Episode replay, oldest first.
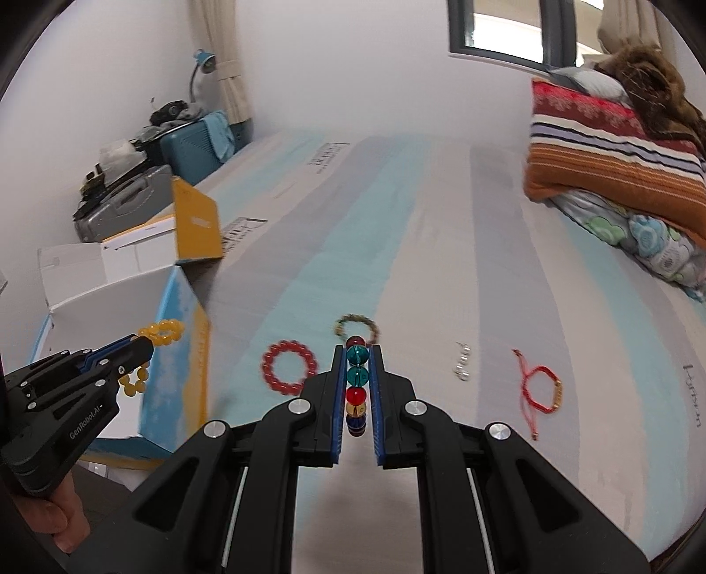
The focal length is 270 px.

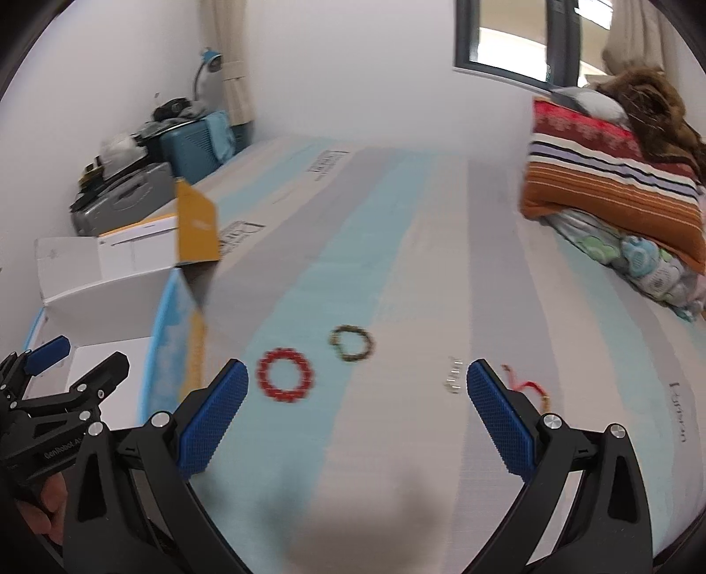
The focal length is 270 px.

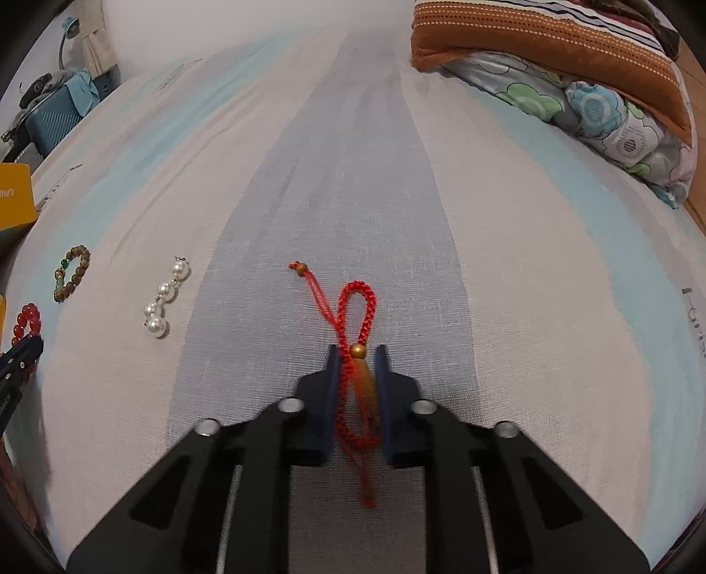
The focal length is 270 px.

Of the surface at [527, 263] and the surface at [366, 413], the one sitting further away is the surface at [527, 263].
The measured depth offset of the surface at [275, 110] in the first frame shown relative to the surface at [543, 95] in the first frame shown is twenty-one inches.
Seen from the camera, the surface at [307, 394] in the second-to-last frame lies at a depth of twelve inches.
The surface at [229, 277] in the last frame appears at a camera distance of six inches.
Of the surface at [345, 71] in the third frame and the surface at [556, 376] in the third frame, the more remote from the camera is the surface at [345, 71] in the third frame.
